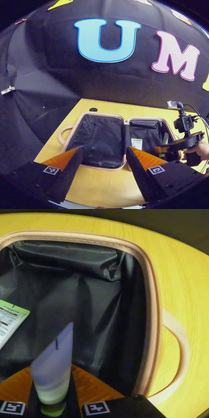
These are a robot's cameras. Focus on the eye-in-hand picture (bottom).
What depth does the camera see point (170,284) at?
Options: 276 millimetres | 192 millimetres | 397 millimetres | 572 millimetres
276 millimetres
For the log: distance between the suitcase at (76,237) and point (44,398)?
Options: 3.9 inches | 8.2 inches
8.2 inches
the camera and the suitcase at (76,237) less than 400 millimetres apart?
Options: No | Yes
Yes
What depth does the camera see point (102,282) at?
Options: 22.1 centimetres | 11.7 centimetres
22.1 centimetres
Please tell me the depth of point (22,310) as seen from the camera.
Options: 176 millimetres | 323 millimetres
176 millimetres
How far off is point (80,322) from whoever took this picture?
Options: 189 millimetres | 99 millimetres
189 millimetres
